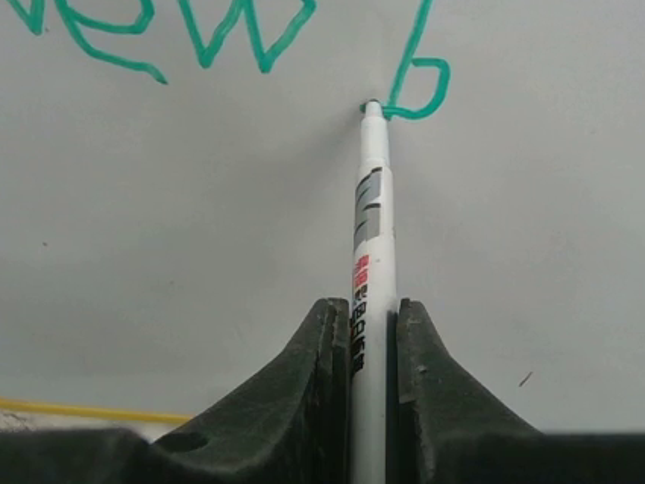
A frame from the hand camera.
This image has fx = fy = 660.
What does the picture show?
A dark gripper holds a white marker against a pale writing surface with green handwritten letters on it.
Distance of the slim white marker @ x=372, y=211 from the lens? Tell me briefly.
In camera coordinates, the slim white marker @ x=372, y=211 has a depth of 0.162 metres.
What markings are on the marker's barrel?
The barrel has red and black printed characters and a grey patch with dark marks.
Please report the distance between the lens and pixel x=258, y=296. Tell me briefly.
Seen from the camera, pixel x=258, y=296 lies at a depth of 0.256 metres.
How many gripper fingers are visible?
Two gripper fingers are visible.
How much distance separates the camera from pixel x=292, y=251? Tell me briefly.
From the lens, pixel x=292, y=251 is about 0.241 metres away.
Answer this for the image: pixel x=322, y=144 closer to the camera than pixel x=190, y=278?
yes
